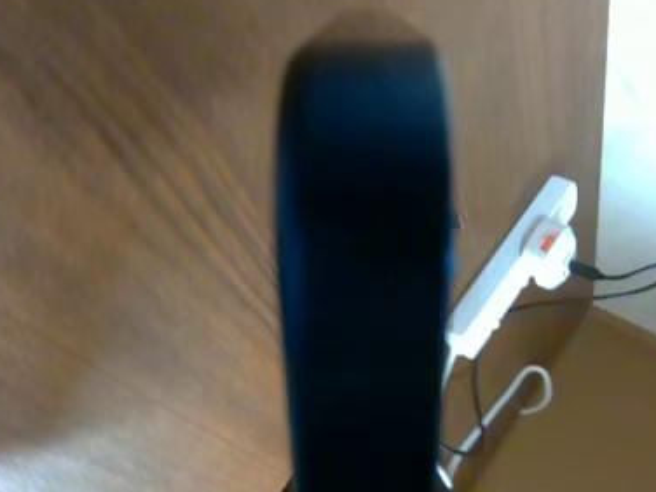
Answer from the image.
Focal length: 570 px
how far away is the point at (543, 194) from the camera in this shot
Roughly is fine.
About 56 centimetres.
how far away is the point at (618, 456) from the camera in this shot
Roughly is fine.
About 82 centimetres.
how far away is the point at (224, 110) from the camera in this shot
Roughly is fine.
About 26 centimetres.
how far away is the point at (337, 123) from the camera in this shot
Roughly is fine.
About 5 centimetres.
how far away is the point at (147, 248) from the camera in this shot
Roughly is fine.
About 26 centimetres.
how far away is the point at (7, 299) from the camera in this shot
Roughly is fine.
About 22 centimetres.
